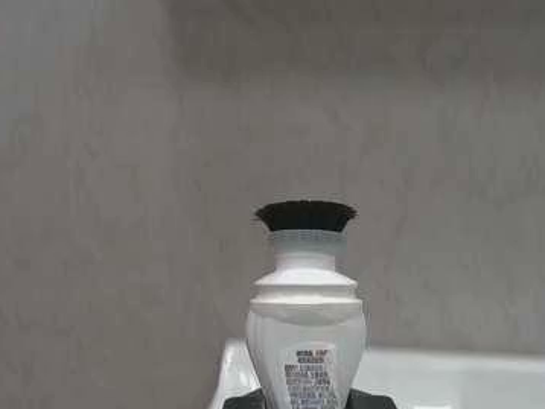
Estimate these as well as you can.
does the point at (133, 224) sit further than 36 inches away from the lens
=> No.
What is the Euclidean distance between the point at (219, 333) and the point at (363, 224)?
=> Roughly 6.6 inches.
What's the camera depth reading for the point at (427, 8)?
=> Roughly 20.5 inches.
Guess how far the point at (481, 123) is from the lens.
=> Roughly 20.6 inches.
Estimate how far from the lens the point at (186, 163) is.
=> Roughly 21.6 inches.
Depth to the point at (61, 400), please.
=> Roughly 22.8 inches.
